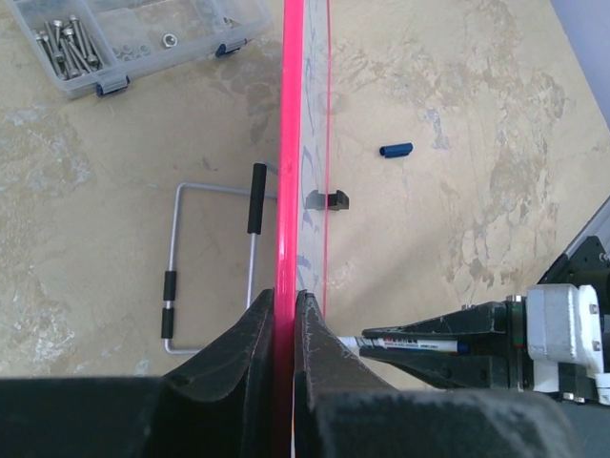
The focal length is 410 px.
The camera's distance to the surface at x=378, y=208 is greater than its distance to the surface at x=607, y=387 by 26.8 centimeters.
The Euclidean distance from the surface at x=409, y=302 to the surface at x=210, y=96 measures 31.2 centimeters.
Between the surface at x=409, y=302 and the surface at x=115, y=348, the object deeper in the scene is the surface at x=409, y=302.
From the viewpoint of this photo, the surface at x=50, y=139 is 33.7 centimeters away.
